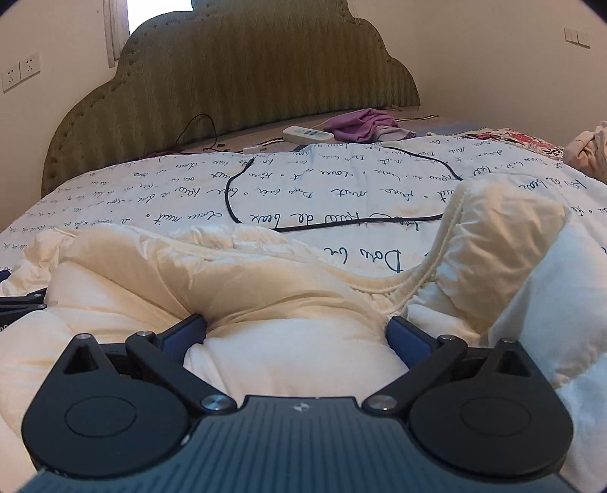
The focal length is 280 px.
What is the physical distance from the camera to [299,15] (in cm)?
91.2

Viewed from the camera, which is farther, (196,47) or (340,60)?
(340,60)

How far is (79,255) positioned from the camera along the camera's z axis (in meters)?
0.119

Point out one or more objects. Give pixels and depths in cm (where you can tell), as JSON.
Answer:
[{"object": "jacket", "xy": [228, 273], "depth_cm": 12.0}, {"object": "black cable", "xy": [228, 197]}, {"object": "puffed sleeve", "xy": [505, 228]}, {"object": "purple garment", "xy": [360, 123], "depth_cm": 73.3}, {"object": "green headboard", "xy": [247, 68], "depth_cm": 92.3}, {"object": "power strip", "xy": [307, 134], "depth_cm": 73.9}]

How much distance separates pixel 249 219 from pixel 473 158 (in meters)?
0.362

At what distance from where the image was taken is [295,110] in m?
1.132

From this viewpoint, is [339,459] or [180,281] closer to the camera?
[339,459]

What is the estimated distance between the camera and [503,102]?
3.789 feet

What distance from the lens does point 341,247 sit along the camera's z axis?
0.231m

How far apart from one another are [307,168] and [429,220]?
0.216 m

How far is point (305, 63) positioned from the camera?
1.050 m

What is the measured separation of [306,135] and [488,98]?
135.6 cm

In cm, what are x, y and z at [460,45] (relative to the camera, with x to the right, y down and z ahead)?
(99.2, -129.2, 116.7)

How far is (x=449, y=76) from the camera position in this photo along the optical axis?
135.6 centimetres

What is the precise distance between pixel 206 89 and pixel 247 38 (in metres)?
0.275

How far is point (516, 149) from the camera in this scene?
335 millimetres

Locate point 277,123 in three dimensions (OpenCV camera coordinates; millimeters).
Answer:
(-94, -557, 1108)
